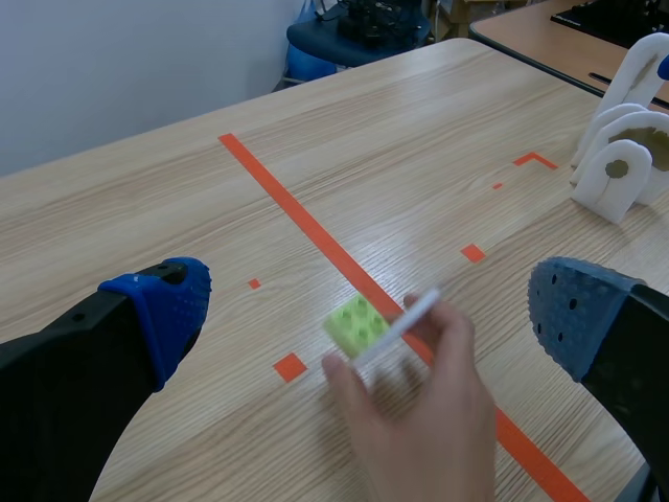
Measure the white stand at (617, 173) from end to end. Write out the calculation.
True size ~ 8.4 cm
Endpoints: (593, 211), (636, 144)
Apparent size = sqrt((636 - 593)**2 + (211 - 144)**2) = 80 px
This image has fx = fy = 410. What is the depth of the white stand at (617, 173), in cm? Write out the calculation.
Depth = focal length * true size / apparent size = 410 * 8.4 / 80 = 43.0 cm
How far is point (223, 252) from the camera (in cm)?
40.5
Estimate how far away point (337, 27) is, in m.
1.48
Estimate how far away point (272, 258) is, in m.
0.40
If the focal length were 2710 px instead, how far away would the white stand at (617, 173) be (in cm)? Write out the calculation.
Depth = focal length * true size / apparent size = 2710 * 8.4 / 80 = 284.6 cm
